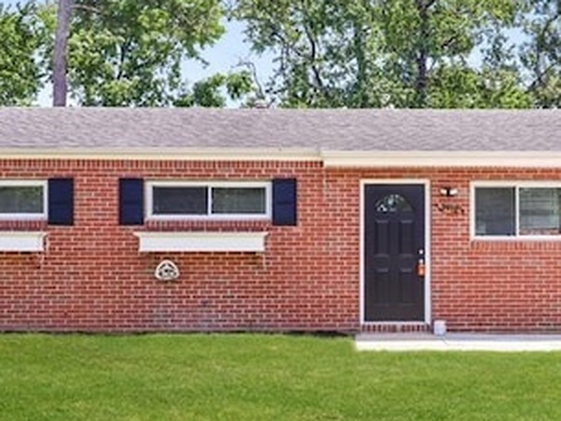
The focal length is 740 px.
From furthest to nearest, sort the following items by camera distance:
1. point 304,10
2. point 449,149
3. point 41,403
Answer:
1. point 304,10
2. point 449,149
3. point 41,403

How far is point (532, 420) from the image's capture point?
5600 mm

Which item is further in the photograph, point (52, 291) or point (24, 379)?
point (52, 291)

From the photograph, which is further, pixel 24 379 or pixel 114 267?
pixel 114 267

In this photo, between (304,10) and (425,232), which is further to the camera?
(304,10)

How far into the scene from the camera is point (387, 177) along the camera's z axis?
429 inches

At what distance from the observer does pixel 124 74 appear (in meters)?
25.8

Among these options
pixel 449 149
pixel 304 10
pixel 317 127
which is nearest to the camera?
pixel 449 149

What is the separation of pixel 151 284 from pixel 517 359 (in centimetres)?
548

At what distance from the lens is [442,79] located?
25431 mm

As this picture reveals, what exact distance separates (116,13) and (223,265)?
16320mm

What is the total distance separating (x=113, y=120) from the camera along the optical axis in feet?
43.5

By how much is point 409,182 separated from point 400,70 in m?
14.9

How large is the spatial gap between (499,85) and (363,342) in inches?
697

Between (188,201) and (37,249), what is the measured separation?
2.20 m

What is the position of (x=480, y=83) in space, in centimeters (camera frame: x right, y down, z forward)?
(693, -438, 2521)

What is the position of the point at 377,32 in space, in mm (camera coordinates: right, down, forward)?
(3257, -5882, 24634)

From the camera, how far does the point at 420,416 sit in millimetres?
5835

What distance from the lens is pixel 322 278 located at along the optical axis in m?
10.9

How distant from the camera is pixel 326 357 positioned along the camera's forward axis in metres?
8.39

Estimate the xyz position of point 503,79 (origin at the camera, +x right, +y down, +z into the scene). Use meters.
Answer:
(7.67, -4.50, 25.08)

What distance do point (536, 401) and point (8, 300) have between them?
797 cm

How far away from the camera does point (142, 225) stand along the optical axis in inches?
436
